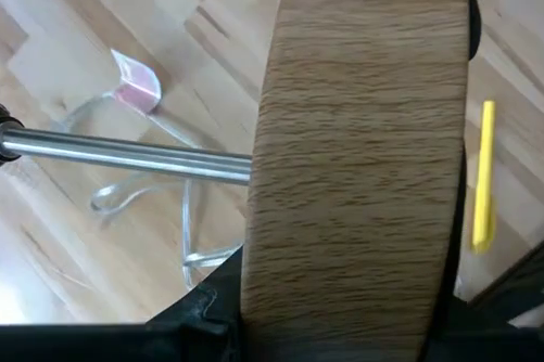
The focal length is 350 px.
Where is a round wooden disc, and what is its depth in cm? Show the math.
Pixel: (361, 128)
Endpoints: (252, 181), (455, 199)
Span in pixels = √((455 - 252)² + (199 - 181)²) = 204 px
True span ≈ 3.7 cm
Depth = focal length × true span / span in pixels = 350 × 3.7 / 204 = 6.3 cm
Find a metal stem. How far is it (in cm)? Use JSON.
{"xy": [9, 143], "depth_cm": 14.9}
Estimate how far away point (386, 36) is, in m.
0.066
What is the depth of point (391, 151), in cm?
6.3
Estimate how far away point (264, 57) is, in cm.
36.2
